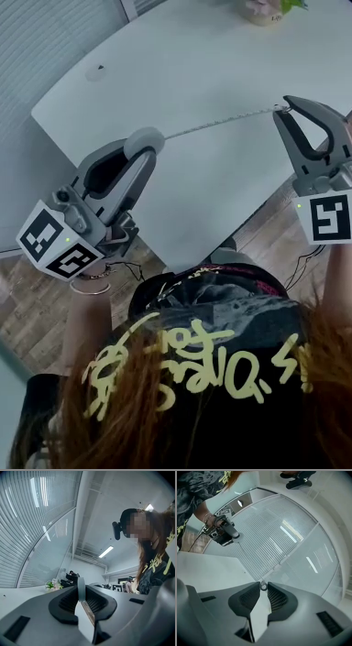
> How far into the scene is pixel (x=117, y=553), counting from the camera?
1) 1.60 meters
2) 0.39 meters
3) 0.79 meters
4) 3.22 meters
4)
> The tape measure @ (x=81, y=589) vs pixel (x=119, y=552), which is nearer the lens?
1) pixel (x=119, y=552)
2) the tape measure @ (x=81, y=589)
2)
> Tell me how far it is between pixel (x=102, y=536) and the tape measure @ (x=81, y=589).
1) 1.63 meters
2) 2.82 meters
2)
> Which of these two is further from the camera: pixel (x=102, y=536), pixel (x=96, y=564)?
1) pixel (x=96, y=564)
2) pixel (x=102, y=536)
1)
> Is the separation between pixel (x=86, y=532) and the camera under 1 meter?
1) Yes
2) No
2)
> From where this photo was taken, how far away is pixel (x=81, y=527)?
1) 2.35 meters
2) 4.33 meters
1)
